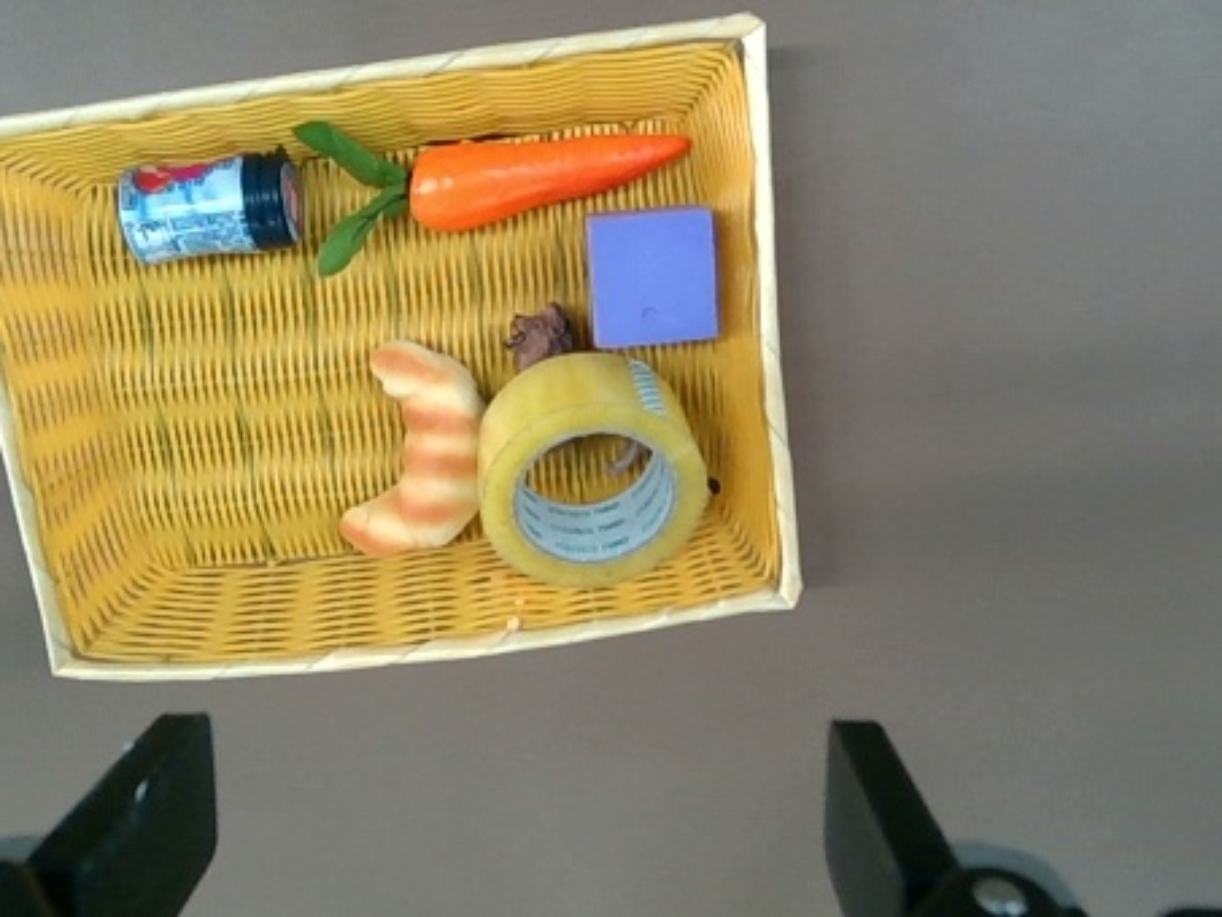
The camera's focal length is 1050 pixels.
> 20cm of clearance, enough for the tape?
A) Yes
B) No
A)
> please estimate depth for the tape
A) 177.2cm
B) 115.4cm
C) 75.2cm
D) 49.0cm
D)
